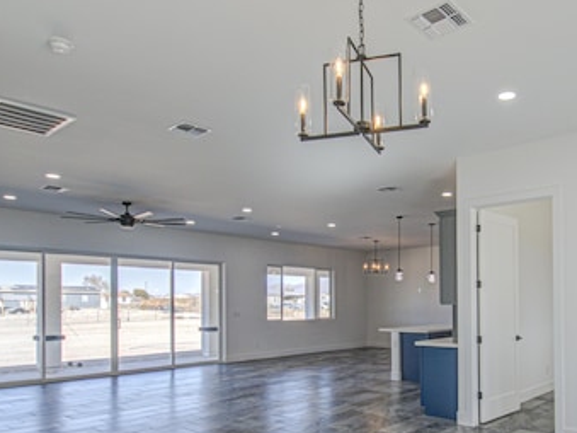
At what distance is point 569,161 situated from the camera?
442 centimetres

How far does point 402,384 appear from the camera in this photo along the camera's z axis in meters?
7.87

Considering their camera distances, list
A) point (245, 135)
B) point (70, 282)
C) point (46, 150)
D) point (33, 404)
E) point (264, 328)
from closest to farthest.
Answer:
point (245, 135) < point (46, 150) < point (33, 404) < point (70, 282) < point (264, 328)

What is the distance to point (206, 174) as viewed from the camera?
674 cm

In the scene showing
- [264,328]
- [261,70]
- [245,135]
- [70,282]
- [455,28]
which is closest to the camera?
[455,28]

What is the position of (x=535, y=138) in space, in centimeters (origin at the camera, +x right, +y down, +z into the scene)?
(248, -79, 465)

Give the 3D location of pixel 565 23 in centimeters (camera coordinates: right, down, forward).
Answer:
(164, -114, 277)

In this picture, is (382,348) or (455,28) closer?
(455,28)

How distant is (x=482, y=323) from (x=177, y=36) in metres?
3.99

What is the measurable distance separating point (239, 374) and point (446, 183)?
19.0 feet

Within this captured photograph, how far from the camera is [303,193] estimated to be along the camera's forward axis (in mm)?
7532

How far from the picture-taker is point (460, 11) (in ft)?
9.07

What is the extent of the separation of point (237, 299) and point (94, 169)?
6179 mm

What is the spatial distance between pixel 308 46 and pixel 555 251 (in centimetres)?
301

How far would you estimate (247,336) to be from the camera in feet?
40.2

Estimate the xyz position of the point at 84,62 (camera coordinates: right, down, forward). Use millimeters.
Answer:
(-1318, -1008, 3827)

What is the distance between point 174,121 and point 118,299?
264 inches

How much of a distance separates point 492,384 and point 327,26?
4.25 meters

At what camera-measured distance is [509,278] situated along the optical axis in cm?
562

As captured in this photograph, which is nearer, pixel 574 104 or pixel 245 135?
pixel 574 104

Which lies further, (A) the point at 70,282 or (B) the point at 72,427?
(A) the point at 70,282

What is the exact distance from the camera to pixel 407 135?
15.6ft

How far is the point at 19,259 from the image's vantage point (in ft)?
32.5
